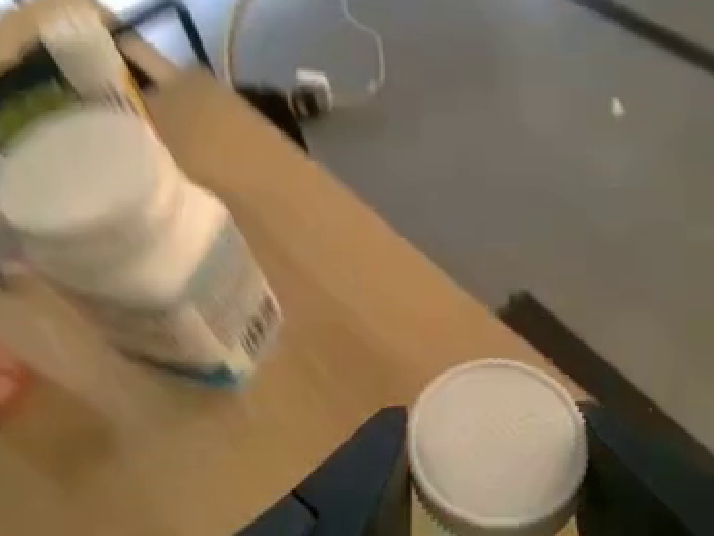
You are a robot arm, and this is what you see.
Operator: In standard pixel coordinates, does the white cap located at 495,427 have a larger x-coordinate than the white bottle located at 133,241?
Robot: yes
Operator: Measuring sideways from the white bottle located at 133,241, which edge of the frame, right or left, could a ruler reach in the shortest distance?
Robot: left
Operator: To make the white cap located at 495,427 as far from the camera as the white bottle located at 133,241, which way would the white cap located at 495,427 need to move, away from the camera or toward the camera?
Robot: away from the camera
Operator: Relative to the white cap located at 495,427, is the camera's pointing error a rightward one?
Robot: no
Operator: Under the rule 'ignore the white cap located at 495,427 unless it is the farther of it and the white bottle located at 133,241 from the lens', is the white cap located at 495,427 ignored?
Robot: yes
